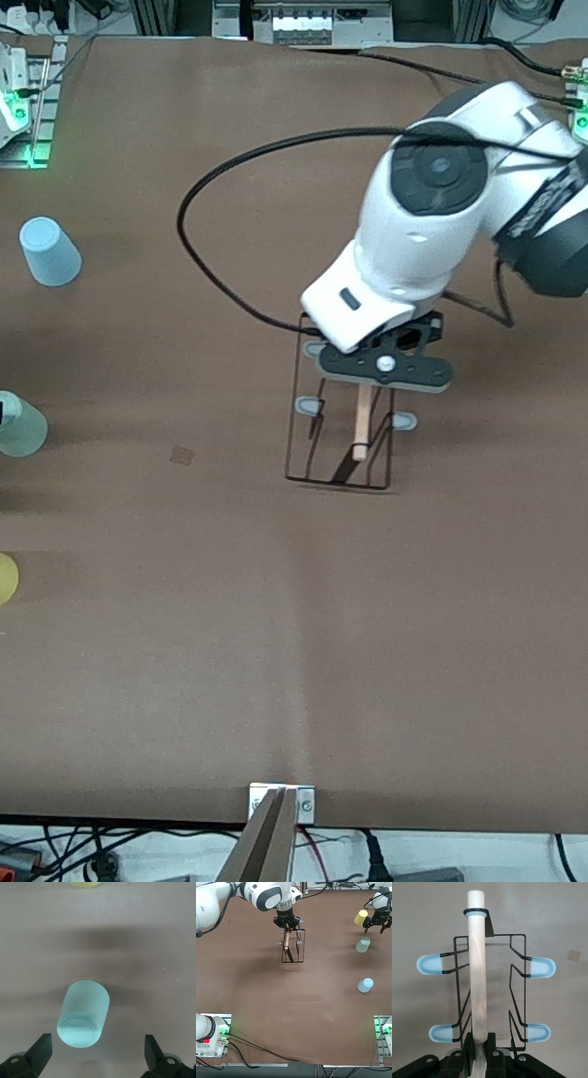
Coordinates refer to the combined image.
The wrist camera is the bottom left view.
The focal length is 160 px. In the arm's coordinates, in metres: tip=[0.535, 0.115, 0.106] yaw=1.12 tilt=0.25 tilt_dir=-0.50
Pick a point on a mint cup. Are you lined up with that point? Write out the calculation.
Mint cup: pixel (84, 1011)
Going straight down, the gripper lands at: (102, 1008)
Offset right in the image ≈ -0.022 m
Offset up in the image ≈ 0.009 m
Image right, in the arm's axes = (cos(yaw), sin(yaw)) = (cos(1.12), sin(1.12)) = (0.436, 0.900)
Image up, in the arm's axes = (-sin(yaw), cos(yaw)) = (-0.900, 0.436)
Move = offset right × image right + offset up × image up = -0.022 × (0.436, 0.900) + 0.009 × (-0.900, 0.436) = (-0.018, -0.016) m
New position = tip + move = (0.535, 0.115) + (-0.018, -0.016) = (0.517, 0.099) m
Distance to move = √((-0.018)² + (-0.016)²) = 0.024 m
Lined up (within 0.02 m)? 0.024 ≥ 0.02, so no
